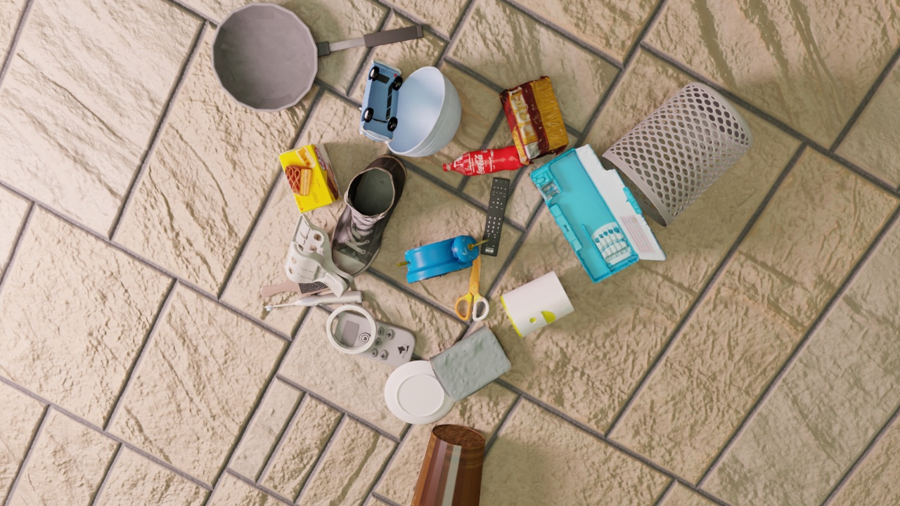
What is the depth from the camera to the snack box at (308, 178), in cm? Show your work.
Edges: (300, 146), (321, 207)
True size across the line of sight ≈ 11.1 cm
Size in the image = sqrt((321 - 300)^2 + (207 - 146)^2) = 65 px
Focal length ≈ 650 px
Distance = focal length * true size / size in the image = 650 * 11.1 / 65 = 111.0 cm
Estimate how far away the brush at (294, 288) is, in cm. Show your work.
Edges: (260, 289), (327, 286)
True size across the line of sight ≈ 12.4 cm
Size in the image = sqrt((327 - 260)^2 + (289 - 286)^2) = 67 px
Distance = focal length * true size / size in the image = 650 * 12.4 / 67 = 120.3 cm
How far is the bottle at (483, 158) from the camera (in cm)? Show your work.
Edges: (442, 167), (519, 156)
True size across the line of sight ≈ 13.3 cm
Size in the image = sqrt((519 - 442)^2 + (167 - 156)^2) = 78 px
Distance = focal length * true size / size in the image = 650 * 13.3 / 78 = 110.8 cm
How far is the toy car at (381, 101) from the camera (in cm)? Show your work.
Edges: (386, 65), (376, 141)
True size across the line of sight ≈ 12.7 cm
Size in the image = sqrt((386 - 376)^2 + (141 - 65)^2) = 77 px
Distance = focal length * true size / size in the image = 650 * 12.7 / 77 = 107.2 cm
